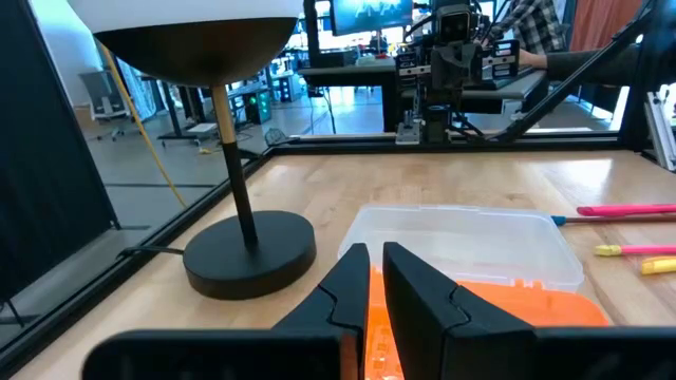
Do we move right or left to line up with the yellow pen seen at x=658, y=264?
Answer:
Right.
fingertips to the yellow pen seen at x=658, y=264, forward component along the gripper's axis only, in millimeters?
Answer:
191 millimeters.
